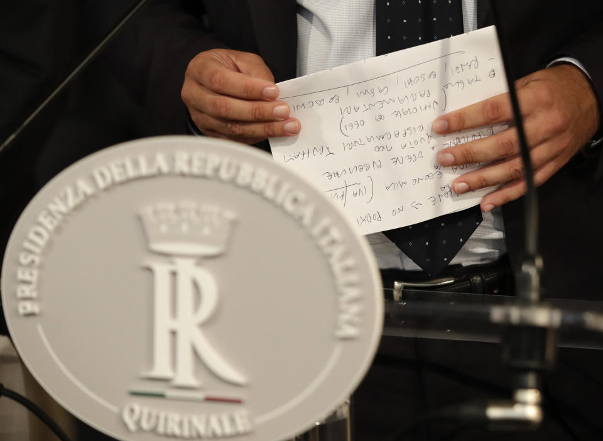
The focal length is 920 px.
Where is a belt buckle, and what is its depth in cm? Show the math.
Position in the image: (419, 284)
Opposite edges: (392, 290), (453, 279)
Size in the image = √((453 - 392)² + (290 - 279)²) = 62 px
Real size ≈ 5.7 cm
Depth = focal length · real size / size in the image = 920 · 5.7 / 62 = 84.6 cm
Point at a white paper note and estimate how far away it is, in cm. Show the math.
Position in the image: (392, 128)
Opposite edges: (311, 179), (499, 58)
Size in the image = √((499 - 311)² + (179 - 58)²) = 224 px
Real size ≈ 19.4 cm
Depth = focal length · real size / size in the image = 920 · 19.4 / 224 = 79.7 cm
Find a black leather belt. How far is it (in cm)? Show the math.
Position in the image: (454, 279)
Opposite edges: (384, 282), (513, 278)
Size in the image = √((513 - 384)² + (282 - 278)²) = 129 px
Real size ≈ 12.9 cm
Depth = focal length · real size / size in the image = 920 · 12.9 / 129 = 92.0 cm
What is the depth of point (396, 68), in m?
0.774
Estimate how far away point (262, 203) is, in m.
0.566
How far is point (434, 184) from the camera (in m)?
0.812
